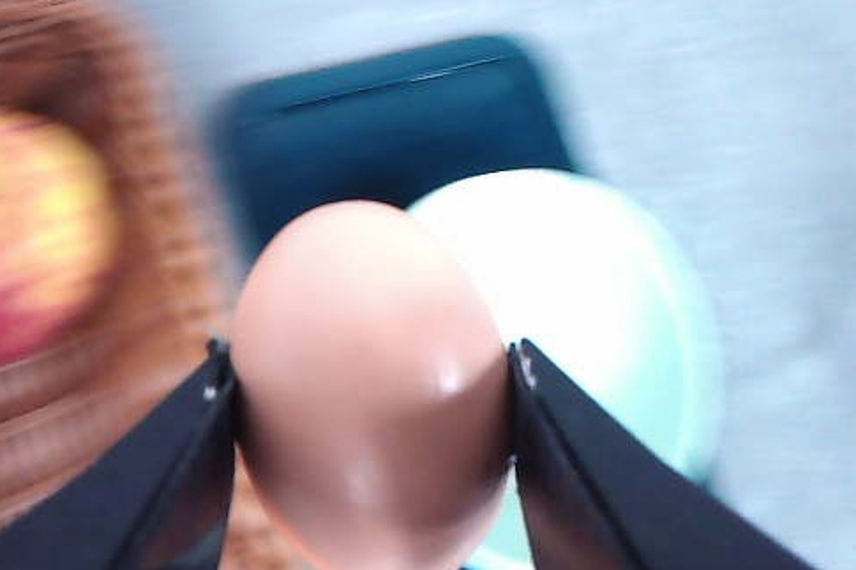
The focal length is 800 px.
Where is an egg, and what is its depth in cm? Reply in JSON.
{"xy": [371, 364], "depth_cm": 10.6}
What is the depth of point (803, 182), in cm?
42.3
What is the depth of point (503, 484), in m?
0.117
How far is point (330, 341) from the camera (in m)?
0.107
